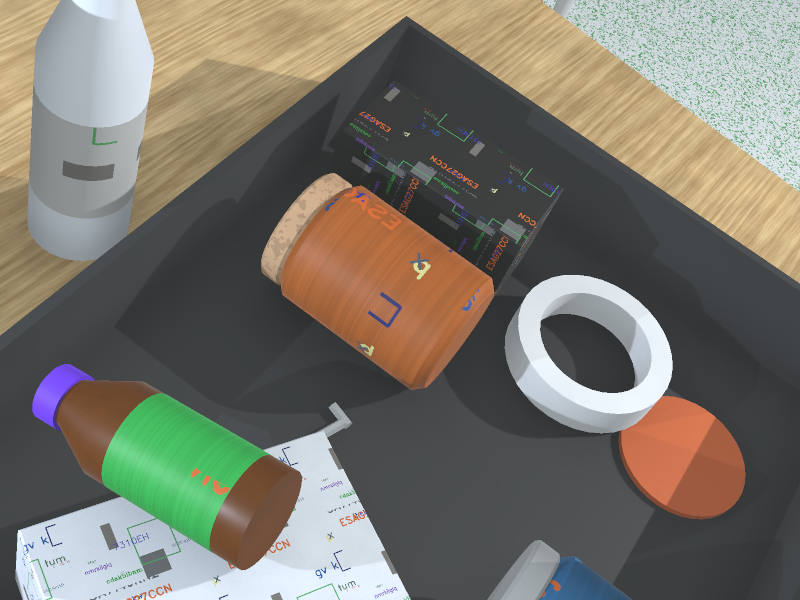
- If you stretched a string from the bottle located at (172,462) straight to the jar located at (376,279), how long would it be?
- 0.178m.
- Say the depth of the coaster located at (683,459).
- 0.714m.
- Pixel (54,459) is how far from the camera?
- 0.600m.
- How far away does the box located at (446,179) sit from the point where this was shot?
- 0.698m.
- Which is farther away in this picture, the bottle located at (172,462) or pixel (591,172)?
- Pixel (591,172).
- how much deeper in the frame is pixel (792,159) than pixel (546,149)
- 1.616m.
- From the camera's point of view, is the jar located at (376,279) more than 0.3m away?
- Yes.
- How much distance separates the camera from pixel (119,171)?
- 0.632m.
